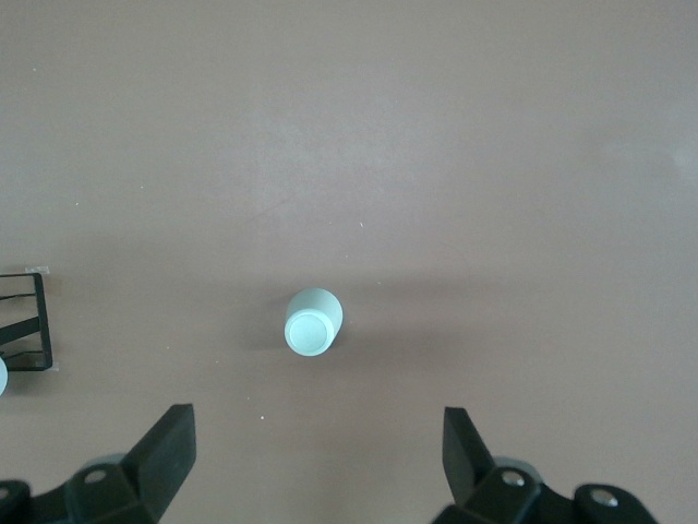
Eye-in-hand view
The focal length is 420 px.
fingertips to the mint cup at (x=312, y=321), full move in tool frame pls It's 31 millimetres to the left, 42 millimetres down and 313 millimetres forward in the gripper's frame.
